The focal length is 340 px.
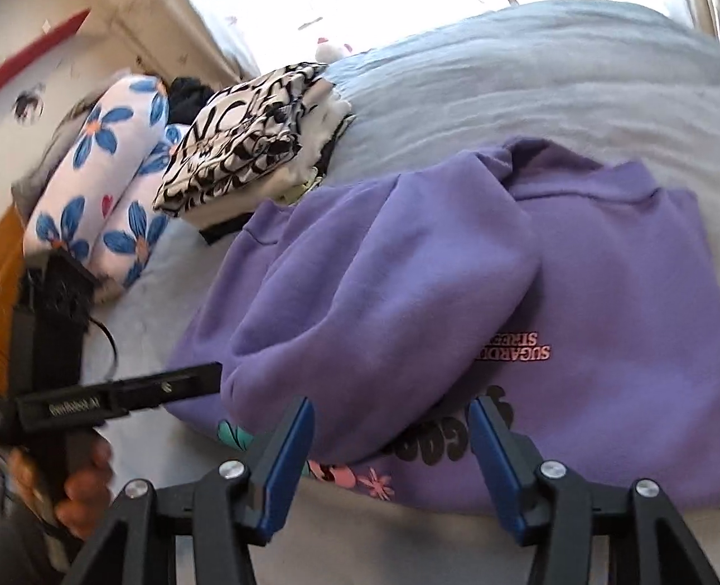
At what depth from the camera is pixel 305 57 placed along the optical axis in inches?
46.76

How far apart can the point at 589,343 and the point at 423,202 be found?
148 mm

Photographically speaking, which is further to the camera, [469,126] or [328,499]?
[469,126]

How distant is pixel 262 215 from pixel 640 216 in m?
0.393

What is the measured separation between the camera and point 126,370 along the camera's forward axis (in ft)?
1.574

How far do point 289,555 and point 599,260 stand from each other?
0.933ft

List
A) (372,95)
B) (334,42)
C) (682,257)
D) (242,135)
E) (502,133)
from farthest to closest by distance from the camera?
(334,42)
(372,95)
(242,135)
(502,133)
(682,257)

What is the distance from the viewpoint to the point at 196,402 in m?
0.280

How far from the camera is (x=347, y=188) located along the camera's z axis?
0.339 metres

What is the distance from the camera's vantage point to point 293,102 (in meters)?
0.463

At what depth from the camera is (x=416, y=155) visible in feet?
1.341

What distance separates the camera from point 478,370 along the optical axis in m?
0.181

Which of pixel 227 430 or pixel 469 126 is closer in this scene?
pixel 227 430

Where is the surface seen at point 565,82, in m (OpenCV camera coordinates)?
(0.291, -0.319, 0.366)

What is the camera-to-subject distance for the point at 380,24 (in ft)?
3.294

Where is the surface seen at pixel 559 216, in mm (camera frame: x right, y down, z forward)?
(137, -56, 205)

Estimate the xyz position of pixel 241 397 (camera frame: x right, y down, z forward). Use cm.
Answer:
(-7.4, 6.3, 19.4)

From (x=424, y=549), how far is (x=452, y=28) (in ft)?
3.656

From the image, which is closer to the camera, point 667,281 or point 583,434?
point 583,434

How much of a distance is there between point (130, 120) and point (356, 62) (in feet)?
2.306

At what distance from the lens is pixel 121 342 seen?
570mm

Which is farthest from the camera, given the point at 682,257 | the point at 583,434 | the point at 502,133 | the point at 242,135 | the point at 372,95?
the point at 372,95

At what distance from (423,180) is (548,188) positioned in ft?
0.326
